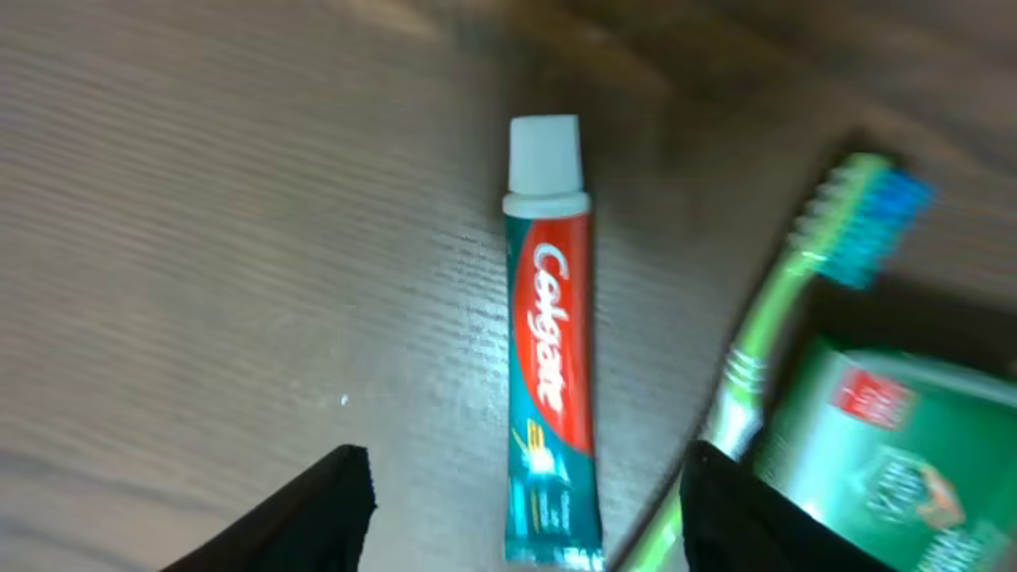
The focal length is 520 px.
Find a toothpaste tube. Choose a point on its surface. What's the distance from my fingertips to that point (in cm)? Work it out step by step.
Where the fingertips would meet: pixel (506, 469), depth: about 9.5 cm
Toothpaste tube: pixel (552, 518), depth: about 16.2 cm
Ahead = object depth - fingertip depth = 16.2 - 9.5 = 6.7 cm
Right of the fingertips: about 1.4 cm
Down from the fingertips: about 3.9 cm
Distance = sqrt(ahead^2 + right^2 + down^2) = sqrt(6.7^2 + 1.4^2 + 3.9^2) = 7.9 cm
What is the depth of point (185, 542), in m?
0.211
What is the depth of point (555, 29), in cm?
12.9
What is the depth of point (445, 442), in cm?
17.3
